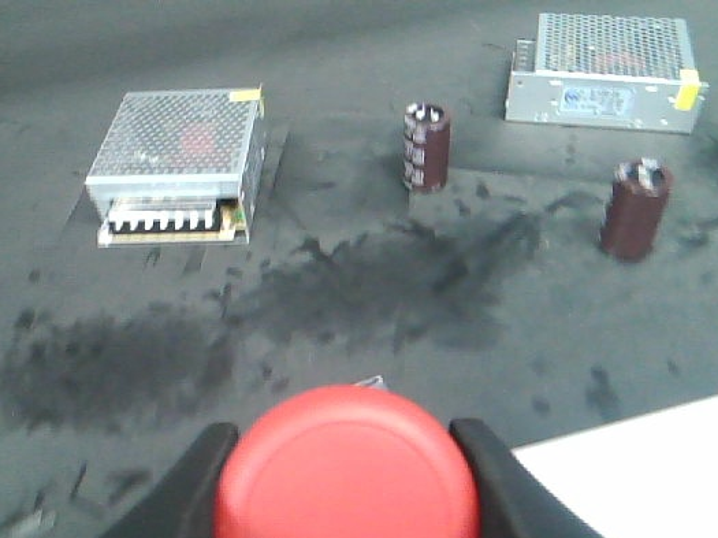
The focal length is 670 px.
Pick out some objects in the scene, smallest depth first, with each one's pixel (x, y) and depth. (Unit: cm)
dark red cylinder: [642, 188], 36.4 cm
dark red cylinder: [427, 126], 42.1 cm
silver metal power supply: [171, 166], 42.5 cm
silver metal power supply: [579, 69], 47.9 cm

